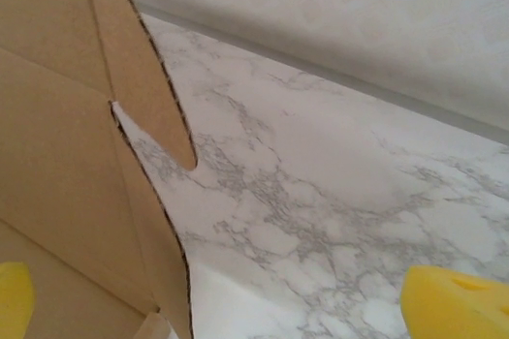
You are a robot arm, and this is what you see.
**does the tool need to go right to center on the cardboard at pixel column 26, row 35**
no

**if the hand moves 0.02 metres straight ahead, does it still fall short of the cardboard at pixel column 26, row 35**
yes

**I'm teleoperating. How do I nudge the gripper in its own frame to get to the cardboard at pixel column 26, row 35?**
left by 0.058 metres, then up by 0.051 metres, then forward by 0.047 metres

